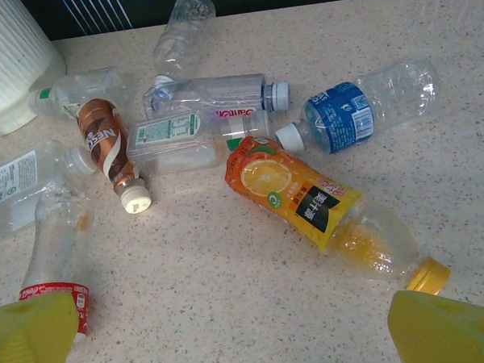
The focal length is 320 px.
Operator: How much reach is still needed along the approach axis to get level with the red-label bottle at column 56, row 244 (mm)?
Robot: 196 mm
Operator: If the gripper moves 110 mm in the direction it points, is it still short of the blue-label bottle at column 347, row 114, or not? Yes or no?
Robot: Yes
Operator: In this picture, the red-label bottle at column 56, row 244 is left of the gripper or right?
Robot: Left
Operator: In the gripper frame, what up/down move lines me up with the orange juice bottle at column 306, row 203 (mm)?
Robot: 55 mm down
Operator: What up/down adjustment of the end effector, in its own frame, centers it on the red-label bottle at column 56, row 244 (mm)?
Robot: 120 mm down
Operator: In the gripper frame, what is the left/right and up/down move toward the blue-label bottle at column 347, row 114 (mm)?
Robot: 112 mm to the right, then 4 mm up
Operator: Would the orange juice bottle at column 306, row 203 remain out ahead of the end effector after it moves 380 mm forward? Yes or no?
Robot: No
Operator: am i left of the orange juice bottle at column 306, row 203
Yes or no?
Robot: Yes
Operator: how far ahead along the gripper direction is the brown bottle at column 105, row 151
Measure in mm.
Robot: 287 mm
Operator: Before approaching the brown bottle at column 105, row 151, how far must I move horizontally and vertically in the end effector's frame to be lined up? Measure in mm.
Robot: 147 mm to the left, then 52 mm down
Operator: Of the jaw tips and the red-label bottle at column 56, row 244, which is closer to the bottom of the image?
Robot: The jaw tips
